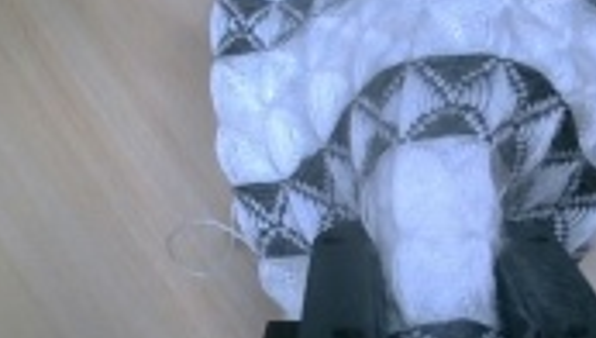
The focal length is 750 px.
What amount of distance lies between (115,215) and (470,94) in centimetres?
10.5

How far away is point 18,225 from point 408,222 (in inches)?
4.59

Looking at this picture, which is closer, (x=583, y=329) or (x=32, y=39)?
(x=583, y=329)

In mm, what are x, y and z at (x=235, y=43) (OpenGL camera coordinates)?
(-9, 18, -114)

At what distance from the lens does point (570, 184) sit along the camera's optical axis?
100 millimetres

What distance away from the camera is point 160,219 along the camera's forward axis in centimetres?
17.3

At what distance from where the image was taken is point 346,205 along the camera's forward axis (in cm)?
9.8

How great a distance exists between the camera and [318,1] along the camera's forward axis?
0.367 feet

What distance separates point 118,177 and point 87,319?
0.033 meters

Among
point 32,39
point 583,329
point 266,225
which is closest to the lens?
point 583,329

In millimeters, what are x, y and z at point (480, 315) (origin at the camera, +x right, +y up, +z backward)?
(21, -17, -83)

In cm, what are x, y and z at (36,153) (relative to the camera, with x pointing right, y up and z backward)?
(-6.1, 0.3, -18.3)

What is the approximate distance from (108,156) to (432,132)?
0.107 meters

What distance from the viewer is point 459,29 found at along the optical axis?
97 millimetres

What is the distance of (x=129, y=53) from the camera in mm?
191

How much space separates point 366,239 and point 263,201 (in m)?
0.018

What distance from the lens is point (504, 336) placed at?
82mm

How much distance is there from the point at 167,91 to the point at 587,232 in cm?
11.2

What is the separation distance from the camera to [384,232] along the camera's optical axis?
0.091 m

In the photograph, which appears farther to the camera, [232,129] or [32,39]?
[32,39]

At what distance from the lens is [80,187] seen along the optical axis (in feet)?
0.584

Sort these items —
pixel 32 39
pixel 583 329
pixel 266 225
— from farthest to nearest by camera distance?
pixel 32 39, pixel 266 225, pixel 583 329
